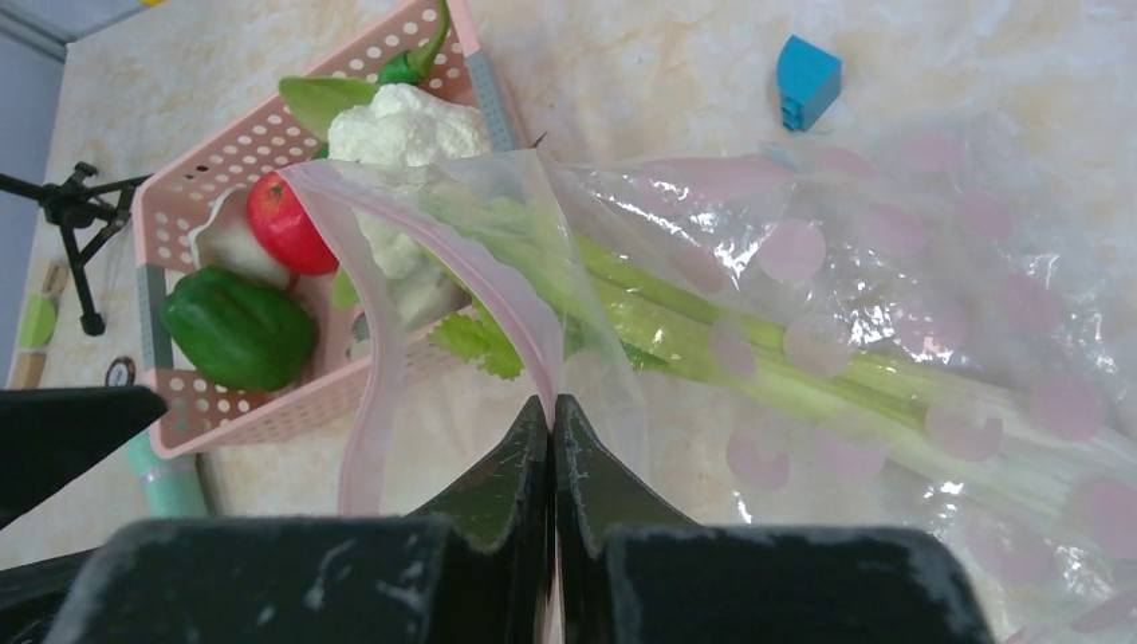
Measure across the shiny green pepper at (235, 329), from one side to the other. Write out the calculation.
Actual size: about 7.0 cm
Opposite edges: (213, 380), (255, 285)
Size in the image = sqrt((255 - 213)^2 + (380 - 285)^2) = 104 px
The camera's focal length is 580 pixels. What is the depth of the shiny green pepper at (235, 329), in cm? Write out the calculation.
Depth = focal length * actual size / size in the image = 580 * 7.0 / 104 = 39.0 cm
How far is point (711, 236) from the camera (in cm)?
31.8
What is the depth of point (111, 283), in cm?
56.4
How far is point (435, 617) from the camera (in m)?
0.033
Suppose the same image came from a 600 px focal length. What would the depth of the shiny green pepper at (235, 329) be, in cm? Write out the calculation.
Depth = focal length * actual size / size in the image = 600 * 7.0 / 104 = 40.4 cm
